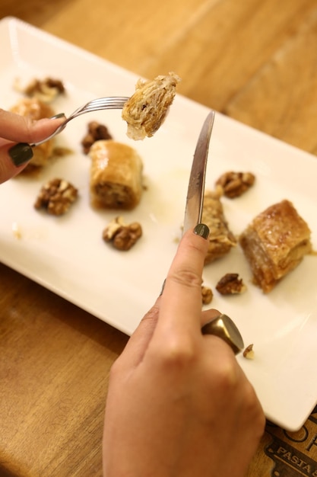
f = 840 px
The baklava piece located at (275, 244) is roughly 4 centimetres across.
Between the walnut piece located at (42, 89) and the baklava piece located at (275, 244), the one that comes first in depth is the baklava piece.
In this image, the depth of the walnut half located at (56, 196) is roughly 54 centimetres.
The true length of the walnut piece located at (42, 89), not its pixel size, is 4 centimetres.
